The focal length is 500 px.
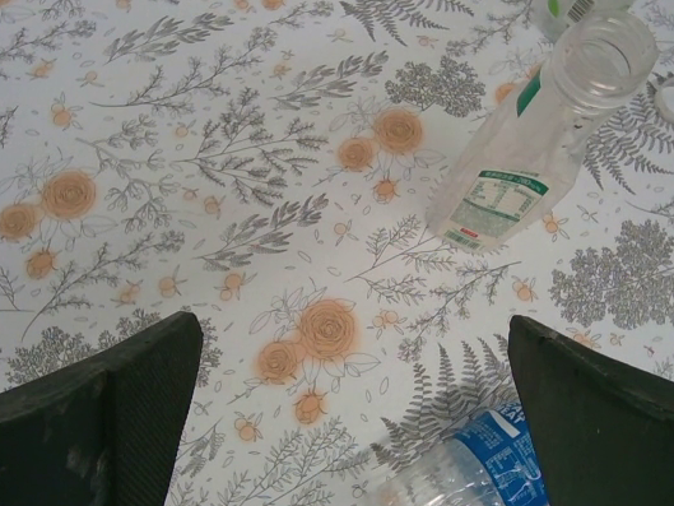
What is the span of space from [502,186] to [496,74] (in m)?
0.193

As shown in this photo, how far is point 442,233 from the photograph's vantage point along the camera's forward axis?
1.230 ft

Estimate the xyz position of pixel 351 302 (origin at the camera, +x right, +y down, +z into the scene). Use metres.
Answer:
(0.011, 0.037, 0.371)

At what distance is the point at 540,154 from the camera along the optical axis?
0.253 metres

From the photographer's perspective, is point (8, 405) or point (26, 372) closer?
point (8, 405)

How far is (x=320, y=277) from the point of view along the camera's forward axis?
14.78 inches

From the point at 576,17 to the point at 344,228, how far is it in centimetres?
26.1

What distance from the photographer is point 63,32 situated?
419 millimetres

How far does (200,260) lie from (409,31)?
268 millimetres

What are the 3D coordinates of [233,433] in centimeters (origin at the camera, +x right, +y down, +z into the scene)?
(-7.1, 12.5, 34.2)

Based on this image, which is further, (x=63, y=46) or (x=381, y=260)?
(x=63, y=46)

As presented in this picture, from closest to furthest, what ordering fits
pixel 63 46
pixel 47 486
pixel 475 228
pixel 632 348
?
1. pixel 47 486
2. pixel 475 228
3. pixel 632 348
4. pixel 63 46

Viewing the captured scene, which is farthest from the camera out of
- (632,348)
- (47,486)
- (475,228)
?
(632,348)

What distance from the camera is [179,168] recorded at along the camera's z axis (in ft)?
1.287

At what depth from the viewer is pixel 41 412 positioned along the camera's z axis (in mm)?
75

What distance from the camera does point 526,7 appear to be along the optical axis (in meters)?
0.454

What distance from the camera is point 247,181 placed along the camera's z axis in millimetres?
392

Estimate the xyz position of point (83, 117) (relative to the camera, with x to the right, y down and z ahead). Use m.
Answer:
(-0.201, -0.107, 0.399)

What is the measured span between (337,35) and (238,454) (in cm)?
34.6

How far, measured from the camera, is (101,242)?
14.69 inches

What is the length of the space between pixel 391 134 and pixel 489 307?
160 mm

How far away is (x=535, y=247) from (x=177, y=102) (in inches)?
12.20

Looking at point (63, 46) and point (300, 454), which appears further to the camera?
point (63, 46)
